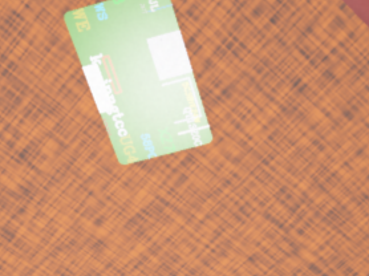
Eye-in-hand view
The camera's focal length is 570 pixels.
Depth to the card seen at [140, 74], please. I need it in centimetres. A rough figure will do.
Depth: 30 cm.
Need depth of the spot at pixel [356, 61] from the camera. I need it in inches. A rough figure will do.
Close to 11 in.
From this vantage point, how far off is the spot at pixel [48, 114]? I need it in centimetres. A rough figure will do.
Estimated at 32 cm.
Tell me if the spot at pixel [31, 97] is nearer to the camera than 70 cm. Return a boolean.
True
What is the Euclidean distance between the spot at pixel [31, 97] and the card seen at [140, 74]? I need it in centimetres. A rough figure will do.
roughly 6 cm
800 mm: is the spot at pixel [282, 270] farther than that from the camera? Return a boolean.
False
